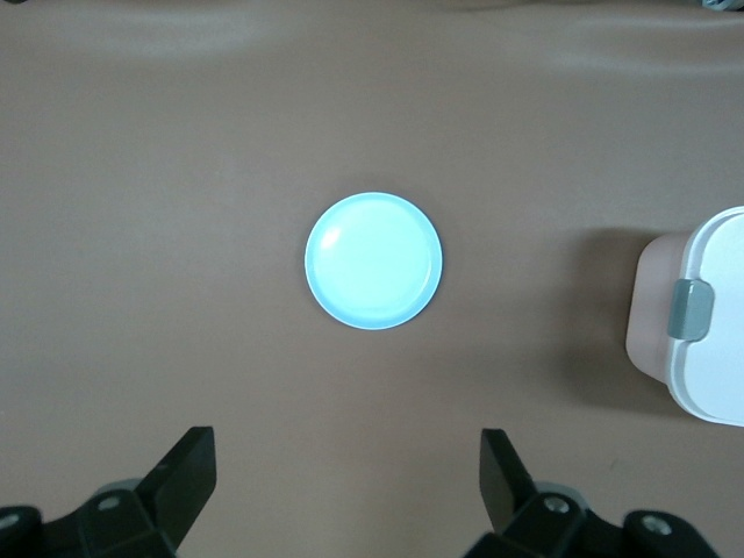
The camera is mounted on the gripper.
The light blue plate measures 7 inches across.
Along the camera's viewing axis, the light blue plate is 24 inches out.
